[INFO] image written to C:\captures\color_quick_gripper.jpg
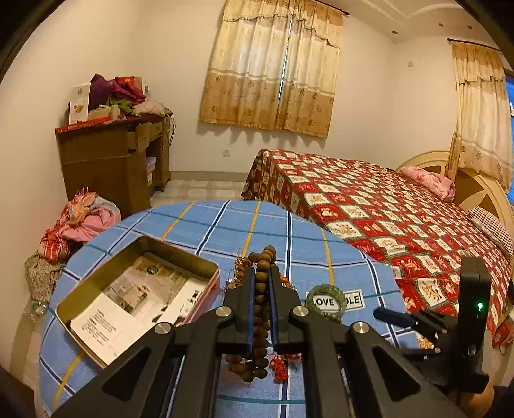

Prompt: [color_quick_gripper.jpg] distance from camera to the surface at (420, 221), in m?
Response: ~0.66 metres.

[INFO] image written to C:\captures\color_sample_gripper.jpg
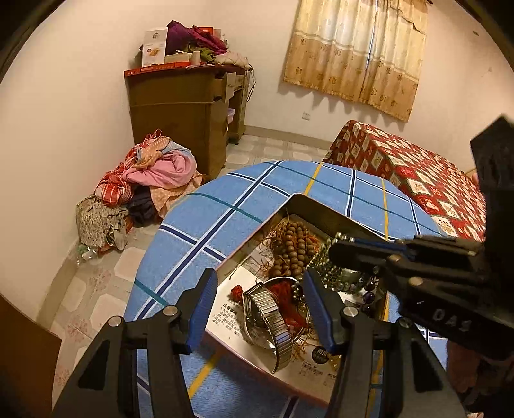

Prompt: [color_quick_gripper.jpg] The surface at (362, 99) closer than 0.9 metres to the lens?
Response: No.

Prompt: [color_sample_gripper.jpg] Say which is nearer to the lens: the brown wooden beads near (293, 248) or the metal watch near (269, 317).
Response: The metal watch.

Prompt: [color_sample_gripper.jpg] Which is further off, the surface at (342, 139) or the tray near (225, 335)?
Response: The surface at (342, 139).

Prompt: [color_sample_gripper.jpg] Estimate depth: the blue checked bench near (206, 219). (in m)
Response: ~0.25 metres.

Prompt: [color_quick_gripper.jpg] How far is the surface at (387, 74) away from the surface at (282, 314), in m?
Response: ~3.22 metres.

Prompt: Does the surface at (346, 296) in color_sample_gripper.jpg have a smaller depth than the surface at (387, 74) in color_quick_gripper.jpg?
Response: Yes.

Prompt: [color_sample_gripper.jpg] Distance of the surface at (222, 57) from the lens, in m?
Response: ~1.02 metres.

